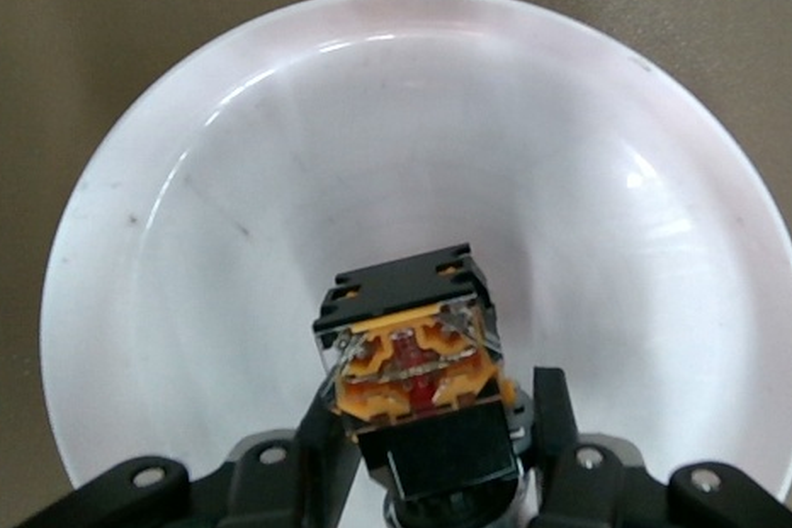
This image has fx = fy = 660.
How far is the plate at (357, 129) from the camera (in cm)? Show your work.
Real size ≈ 17.1 cm
Opposite edges: (58, 232), (790, 245)
Size in pixels = sqrt((790 - 58)^2 + (245 - 232)^2) = 732 px
Depth = focal length * real size / size in pixels = 660 * 17.1 / 732 = 15.4 cm
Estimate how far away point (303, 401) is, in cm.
17.7
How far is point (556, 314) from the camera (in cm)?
17.0
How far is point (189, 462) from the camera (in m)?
0.178
